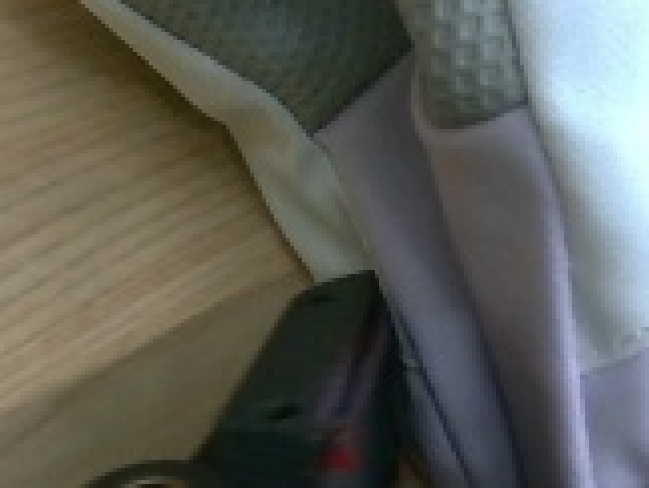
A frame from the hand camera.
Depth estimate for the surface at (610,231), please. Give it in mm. 72 mm
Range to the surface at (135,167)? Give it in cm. 11.2 cm
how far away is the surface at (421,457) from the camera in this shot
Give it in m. 0.094 m
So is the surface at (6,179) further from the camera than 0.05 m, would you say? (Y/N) Y
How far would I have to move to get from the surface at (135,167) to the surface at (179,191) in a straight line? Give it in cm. 0.6 cm
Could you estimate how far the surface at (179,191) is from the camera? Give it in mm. 113 mm
